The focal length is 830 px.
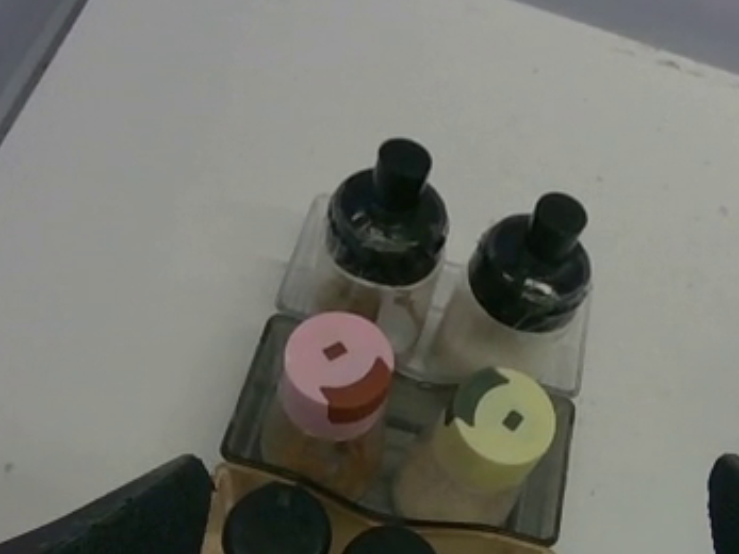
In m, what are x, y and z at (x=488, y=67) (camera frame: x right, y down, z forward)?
(0.091, -0.157, 0.641)

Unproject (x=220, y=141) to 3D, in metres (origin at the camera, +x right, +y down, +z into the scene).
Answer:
(-0.093, -0.085, 0.564)

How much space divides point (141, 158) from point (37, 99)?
0.247ft

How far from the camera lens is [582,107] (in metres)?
0.632

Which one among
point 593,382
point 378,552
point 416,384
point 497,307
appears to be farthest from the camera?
point 593,382

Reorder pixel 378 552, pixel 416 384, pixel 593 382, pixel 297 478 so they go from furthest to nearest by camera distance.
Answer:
pixel 593 382 > pixel 416 384 > pixel 297 478 > pixel 378 552

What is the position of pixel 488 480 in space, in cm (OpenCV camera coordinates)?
(5.1, 8.7, 34.8)

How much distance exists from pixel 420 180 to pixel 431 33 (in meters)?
0.309

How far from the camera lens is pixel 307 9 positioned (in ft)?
2.123

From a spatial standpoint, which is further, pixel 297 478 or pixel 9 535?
pixel 9 535

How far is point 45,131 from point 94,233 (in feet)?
0.272

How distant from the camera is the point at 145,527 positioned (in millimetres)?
123

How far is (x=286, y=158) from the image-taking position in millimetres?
563

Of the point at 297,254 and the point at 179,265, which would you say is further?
the point at 179,265

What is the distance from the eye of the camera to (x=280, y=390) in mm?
366

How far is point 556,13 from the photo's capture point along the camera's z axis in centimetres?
71.4

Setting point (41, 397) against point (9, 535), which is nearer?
point (9, 535)

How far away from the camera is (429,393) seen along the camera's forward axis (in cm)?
43.0

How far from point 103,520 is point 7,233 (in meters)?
0.429

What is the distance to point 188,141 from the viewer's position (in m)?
0.561

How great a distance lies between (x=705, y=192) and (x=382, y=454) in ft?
1.140

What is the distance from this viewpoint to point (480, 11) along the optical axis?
2.224 feet

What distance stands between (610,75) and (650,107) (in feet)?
0.136
